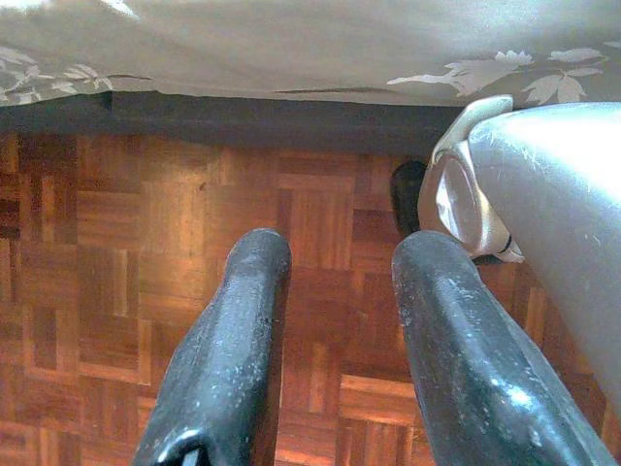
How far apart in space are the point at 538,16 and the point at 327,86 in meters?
0.147

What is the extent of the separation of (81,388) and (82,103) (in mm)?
628

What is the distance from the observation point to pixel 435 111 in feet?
1.066

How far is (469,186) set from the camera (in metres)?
0.217

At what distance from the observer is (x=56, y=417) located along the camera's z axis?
0.782 metres

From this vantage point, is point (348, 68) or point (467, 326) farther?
point (348, 68)

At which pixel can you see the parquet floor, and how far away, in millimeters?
[147,243], 704 millimeters

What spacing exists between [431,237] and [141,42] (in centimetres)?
24.7

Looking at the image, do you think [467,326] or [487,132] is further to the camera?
[487,132]

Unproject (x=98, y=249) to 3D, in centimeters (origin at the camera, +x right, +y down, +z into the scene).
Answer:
(-40.4, 3.1, 72.0)

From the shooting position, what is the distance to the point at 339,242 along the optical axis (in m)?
0.649

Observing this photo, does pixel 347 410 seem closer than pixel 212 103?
No

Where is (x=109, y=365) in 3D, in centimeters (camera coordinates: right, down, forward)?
(-39.7, 25.7, 74.4)

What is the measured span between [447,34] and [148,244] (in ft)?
2.058

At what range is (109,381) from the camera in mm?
747

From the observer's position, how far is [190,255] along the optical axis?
0.694m

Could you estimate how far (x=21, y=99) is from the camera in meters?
0.376

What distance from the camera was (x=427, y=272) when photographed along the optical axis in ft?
0.261
